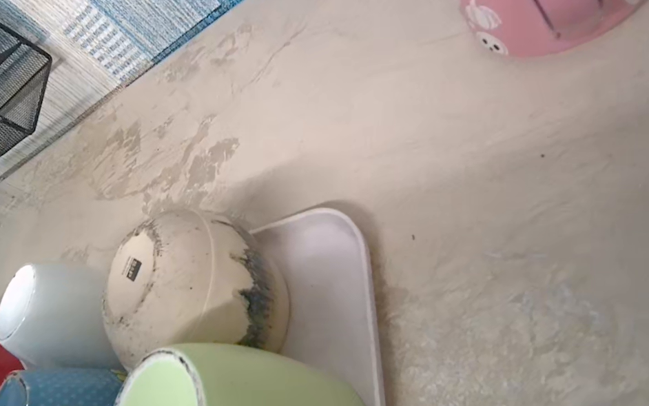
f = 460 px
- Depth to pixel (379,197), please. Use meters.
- about 0.297m
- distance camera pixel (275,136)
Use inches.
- about 14.6in
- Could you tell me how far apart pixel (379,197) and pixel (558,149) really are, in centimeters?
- about 9.0cm
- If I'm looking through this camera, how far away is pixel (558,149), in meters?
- about 0.255m
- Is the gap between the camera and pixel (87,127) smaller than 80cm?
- yes
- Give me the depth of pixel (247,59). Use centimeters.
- about 43.9cm
